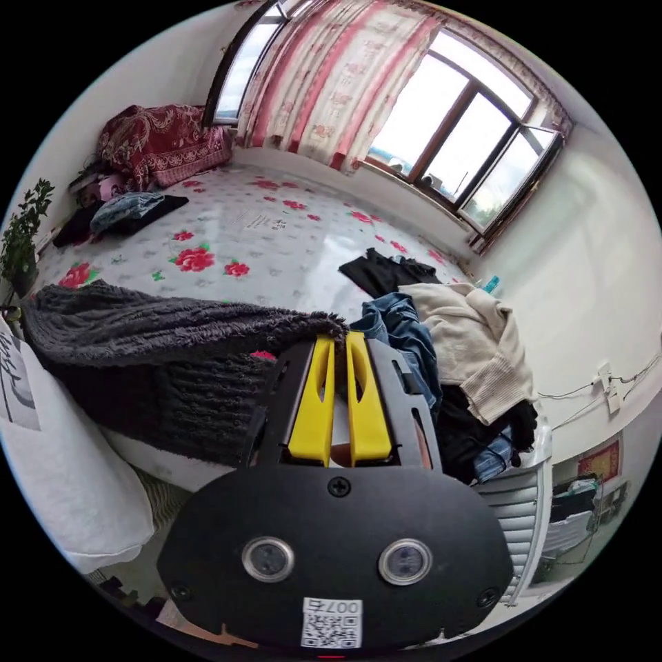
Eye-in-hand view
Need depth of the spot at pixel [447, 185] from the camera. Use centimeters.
It's roughly 139.3 centimeters from the lens.
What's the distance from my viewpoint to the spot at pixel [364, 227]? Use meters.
Somewhere near 1.155 meters.
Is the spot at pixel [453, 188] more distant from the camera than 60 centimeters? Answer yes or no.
Yes
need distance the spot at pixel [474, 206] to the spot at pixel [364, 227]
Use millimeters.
approx 1278 millimeters
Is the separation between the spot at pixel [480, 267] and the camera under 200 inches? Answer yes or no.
Yes
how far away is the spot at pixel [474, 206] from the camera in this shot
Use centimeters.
Maybe 130.7 centimeters.
